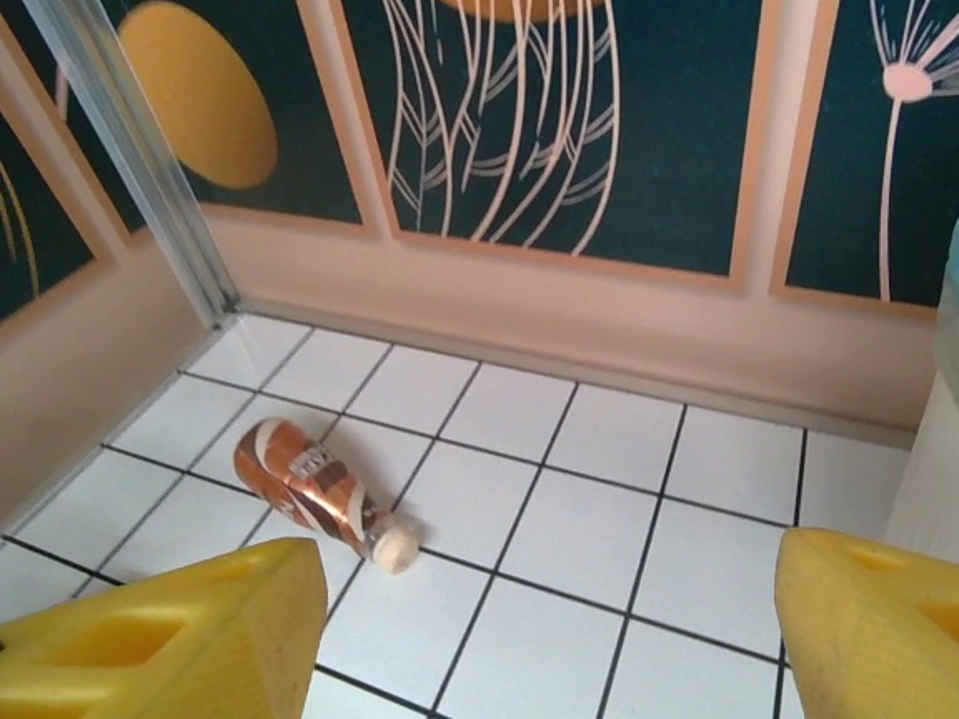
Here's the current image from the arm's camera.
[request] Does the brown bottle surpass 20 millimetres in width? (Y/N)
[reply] Y
